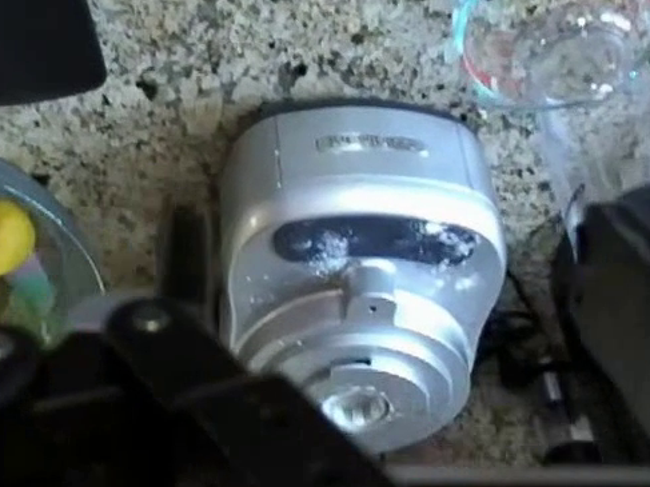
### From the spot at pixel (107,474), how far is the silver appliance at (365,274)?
55.5 centimetres.

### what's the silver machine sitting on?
It's sitting on a speckled stone-look countertop.

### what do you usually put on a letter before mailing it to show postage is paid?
A stamp

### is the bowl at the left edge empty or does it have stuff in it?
It has stuff in it

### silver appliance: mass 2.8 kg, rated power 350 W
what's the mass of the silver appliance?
2.8 kg

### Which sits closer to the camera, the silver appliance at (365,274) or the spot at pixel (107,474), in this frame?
The spot at pixel (107,474).

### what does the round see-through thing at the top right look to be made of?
It looks like clear glass or clear plastic.

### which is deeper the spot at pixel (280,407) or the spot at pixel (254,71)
The spot at pixel (254,71).

